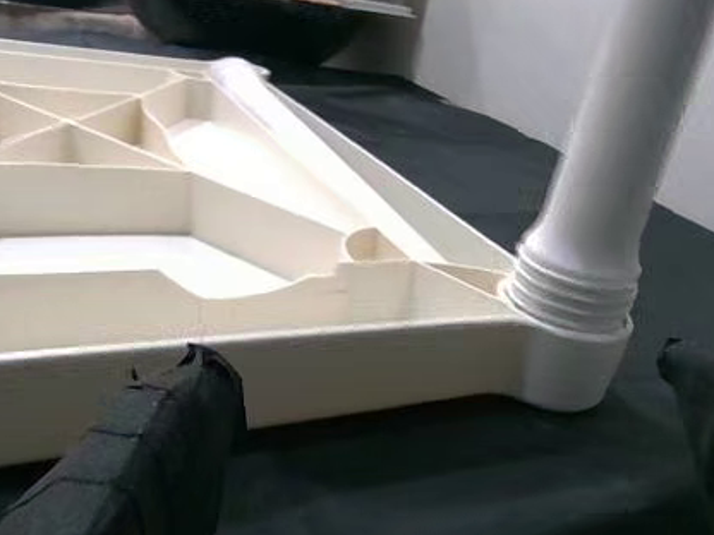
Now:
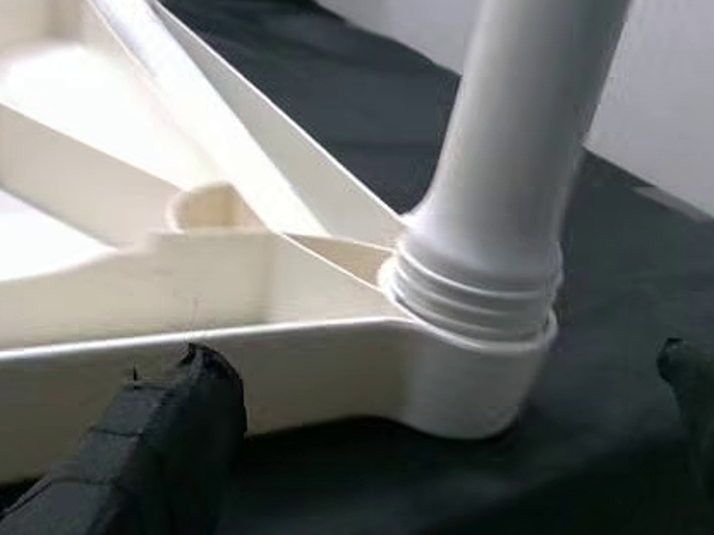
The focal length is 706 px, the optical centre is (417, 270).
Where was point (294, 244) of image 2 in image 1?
[431, 269]
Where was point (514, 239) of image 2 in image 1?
[606, 252]
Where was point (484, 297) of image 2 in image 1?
[580, 300]
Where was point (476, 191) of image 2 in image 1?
[574, 214]
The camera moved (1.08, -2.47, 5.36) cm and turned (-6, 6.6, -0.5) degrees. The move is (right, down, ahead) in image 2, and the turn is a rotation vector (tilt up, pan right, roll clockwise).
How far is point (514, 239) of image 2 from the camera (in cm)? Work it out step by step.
Match in image 1: (606, 252)
Lens distortion: small
With the camera's turn undone = (606, 252) rotated by (6, -6.6, 0.5) degrees = (523, 180)
Parallax in y = 180 − 239 = -59 px
Pixels from centre = 180 − 270 = -90 px
Depth = (focal length × move down − pixels from centre × move ahead) / parallax = (706 × (-2.47) − (-90) × 5.36) / (-59) = (-1743.82 − (-482.4)) / (-59) = -1261.42 / (-59) = 21.4 cm
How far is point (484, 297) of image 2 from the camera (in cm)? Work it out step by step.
Match in image 1: (580, 300)
Lens distortion: small
With the camera's turn undone = (580, 300) rotated by (6, -6.6, 0.5) degrees = (496, 227)
Parallax in y = 227 − 297 = -70 px
Pixels from centre = 227 − 270 = -43 px
Depth = (focal length × move down − pixels from centre × move ahead) / parallax = (706 × (-2.47) − (-43) × 5.36) / (-70) = (-1743.82 − (-230.48)) / (-70) = -1513.34 / (-70) = 21.6 cm
